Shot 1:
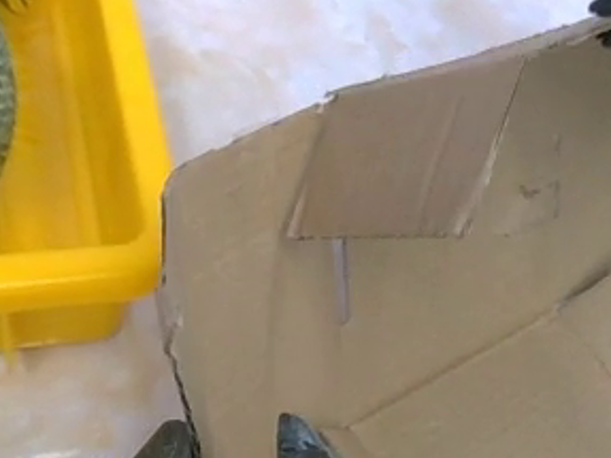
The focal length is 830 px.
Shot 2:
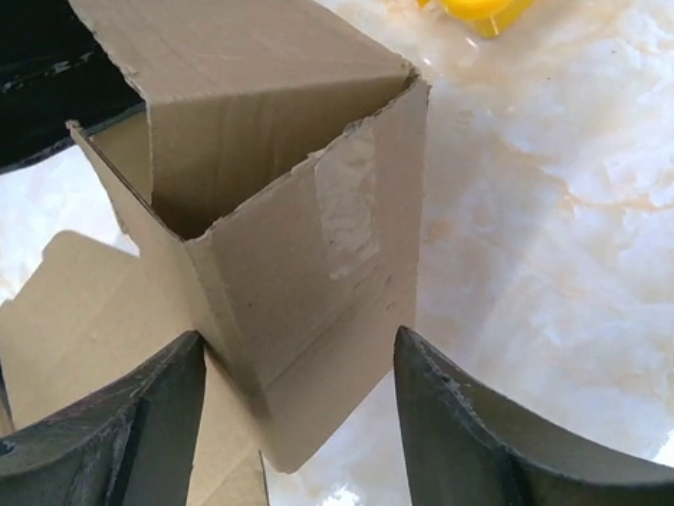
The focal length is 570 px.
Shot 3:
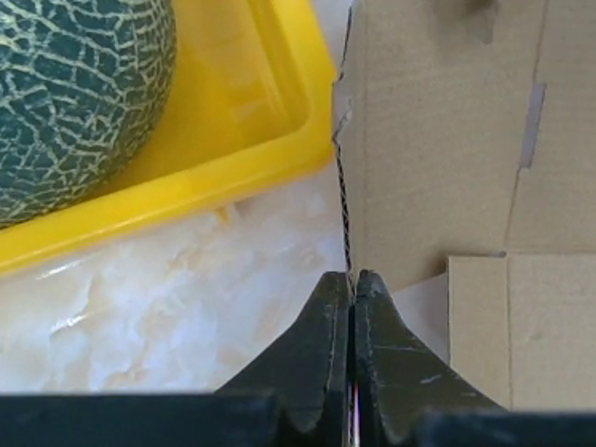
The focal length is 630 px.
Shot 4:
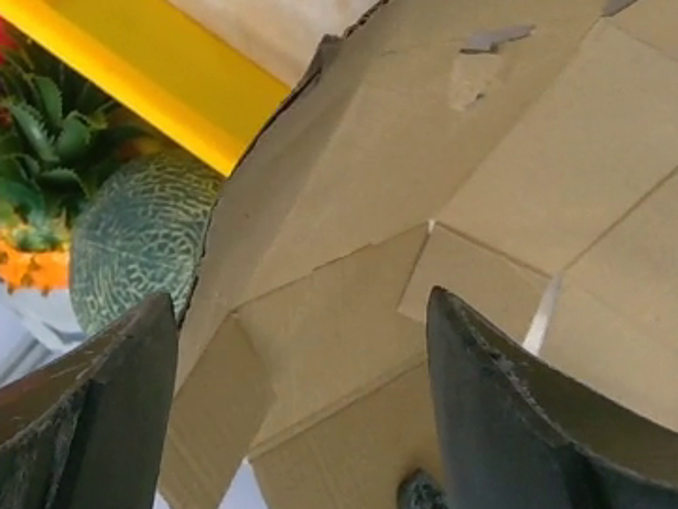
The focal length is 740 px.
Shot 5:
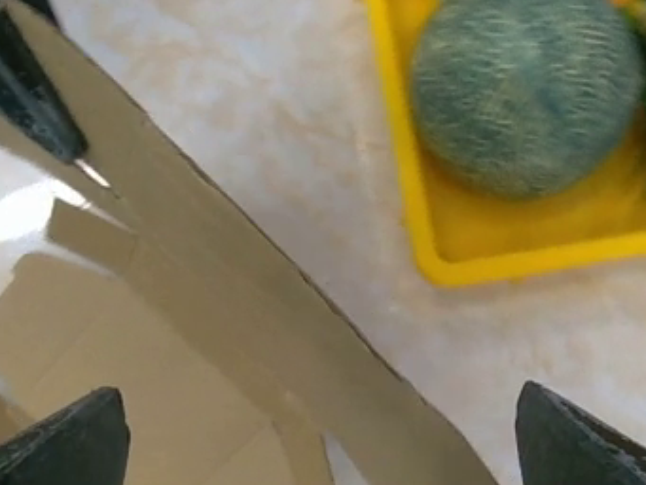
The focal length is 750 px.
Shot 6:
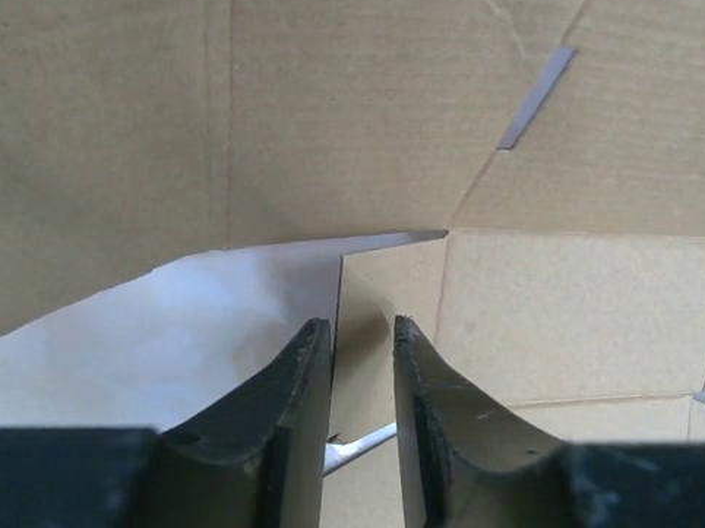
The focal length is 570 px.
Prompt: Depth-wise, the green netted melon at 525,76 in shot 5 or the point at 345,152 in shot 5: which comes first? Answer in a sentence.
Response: The green netted melon at 525,76 in shot 5 is in front.

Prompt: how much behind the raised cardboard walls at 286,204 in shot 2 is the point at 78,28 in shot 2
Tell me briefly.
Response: Roughly 61 millimetres.

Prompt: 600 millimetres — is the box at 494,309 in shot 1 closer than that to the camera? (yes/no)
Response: yes

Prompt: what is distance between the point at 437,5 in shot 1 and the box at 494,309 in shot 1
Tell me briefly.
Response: 184 millimetres or so.

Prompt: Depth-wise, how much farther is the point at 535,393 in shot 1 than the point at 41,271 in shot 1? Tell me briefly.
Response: About 83 millimetres.

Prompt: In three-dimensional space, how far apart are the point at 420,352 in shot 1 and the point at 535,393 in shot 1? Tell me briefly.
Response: Somewhere around 51 millimetres.

